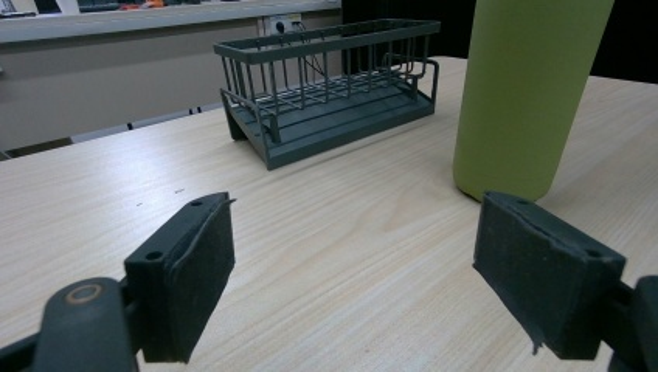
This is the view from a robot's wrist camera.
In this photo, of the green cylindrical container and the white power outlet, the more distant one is the white power outlet.
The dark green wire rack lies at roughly 39.0cm from the camera.
